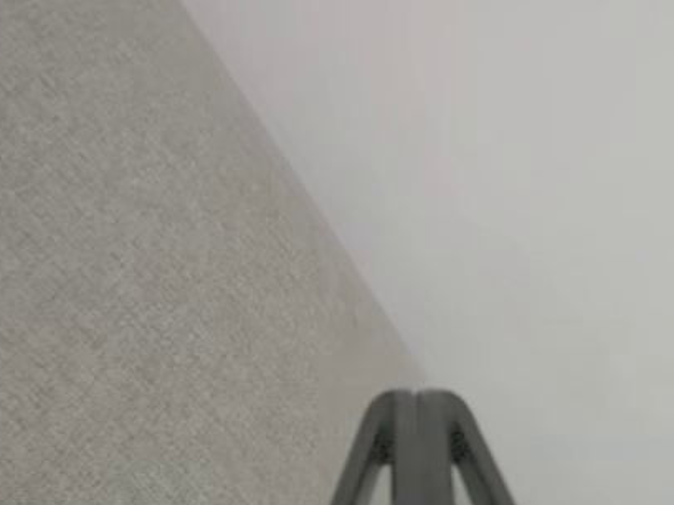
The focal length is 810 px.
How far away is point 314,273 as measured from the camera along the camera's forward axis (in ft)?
1.18

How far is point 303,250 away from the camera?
36.4 cm

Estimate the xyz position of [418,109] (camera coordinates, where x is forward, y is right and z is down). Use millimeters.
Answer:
(583, 61, -102)

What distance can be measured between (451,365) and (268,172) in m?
0.37

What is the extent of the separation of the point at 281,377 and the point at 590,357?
0.44 m

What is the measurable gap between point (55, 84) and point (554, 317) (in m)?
0.48

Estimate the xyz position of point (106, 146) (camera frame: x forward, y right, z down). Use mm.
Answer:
(281, -76, -35)

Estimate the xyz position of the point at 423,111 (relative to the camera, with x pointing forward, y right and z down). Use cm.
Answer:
(58.4, 6.4, -10.1)

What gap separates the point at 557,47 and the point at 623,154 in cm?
9.4

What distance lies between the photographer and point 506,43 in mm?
549

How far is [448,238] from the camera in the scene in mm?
632

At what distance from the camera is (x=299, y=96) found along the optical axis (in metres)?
0.59

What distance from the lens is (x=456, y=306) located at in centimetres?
66.2

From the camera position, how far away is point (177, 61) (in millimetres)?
353

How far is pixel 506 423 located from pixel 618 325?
0.14 meters

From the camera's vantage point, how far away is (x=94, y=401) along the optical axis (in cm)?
22.5

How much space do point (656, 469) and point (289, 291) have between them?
20.90 inches

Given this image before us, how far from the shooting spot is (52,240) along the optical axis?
23.9 centimetres
